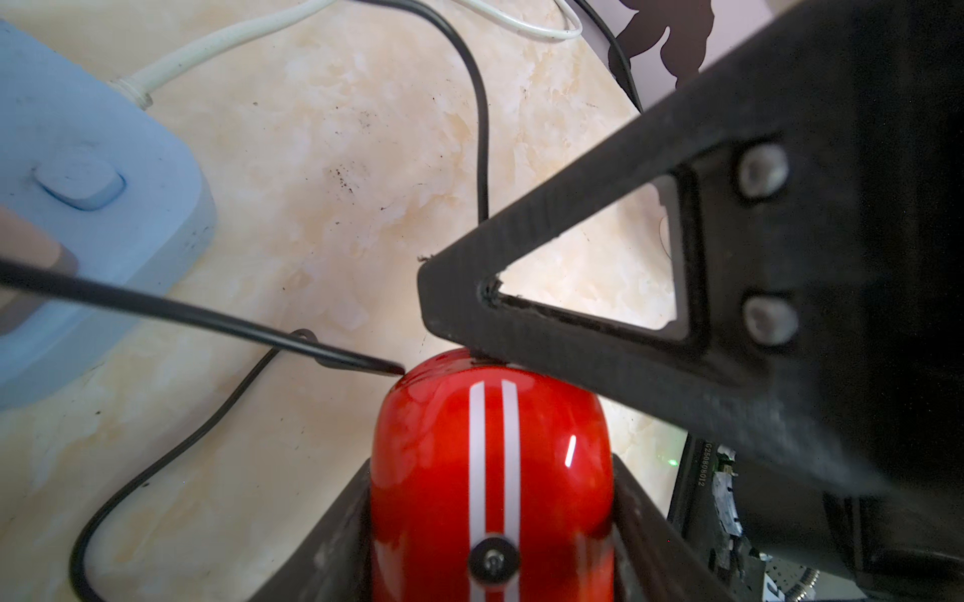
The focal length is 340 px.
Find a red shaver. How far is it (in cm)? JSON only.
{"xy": [490, 457], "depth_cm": 6.5}
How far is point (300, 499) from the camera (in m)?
0.132
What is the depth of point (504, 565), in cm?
6.2
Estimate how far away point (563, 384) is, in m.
0.073
